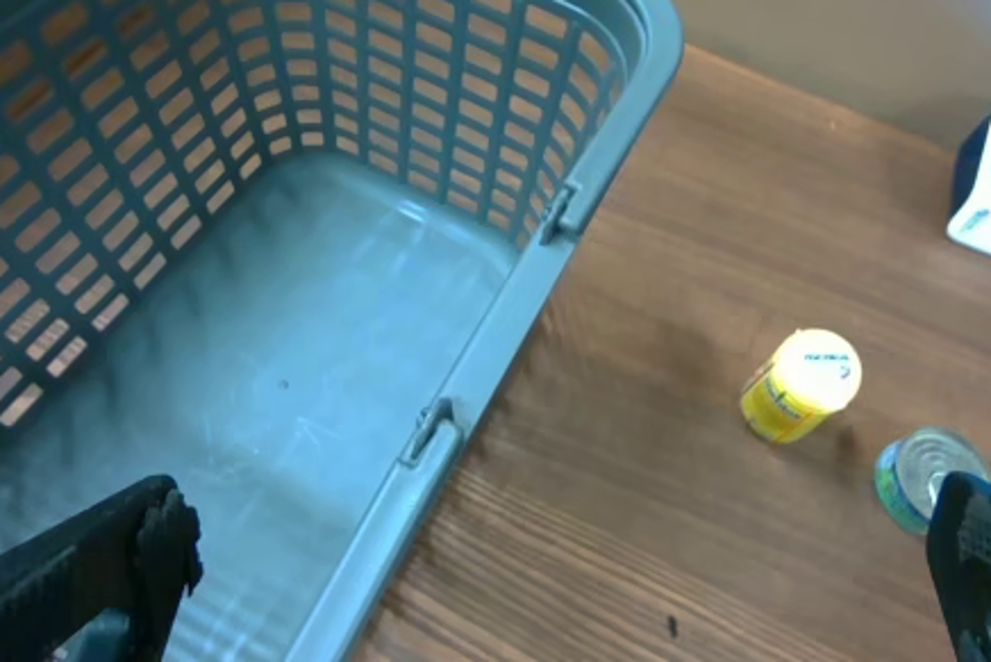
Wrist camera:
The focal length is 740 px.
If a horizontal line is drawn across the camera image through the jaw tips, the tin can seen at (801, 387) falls above it.
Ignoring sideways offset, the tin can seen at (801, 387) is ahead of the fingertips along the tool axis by 32.9 cm.
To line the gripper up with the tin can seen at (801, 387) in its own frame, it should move 15.8 cm right and 22.2 cm down.
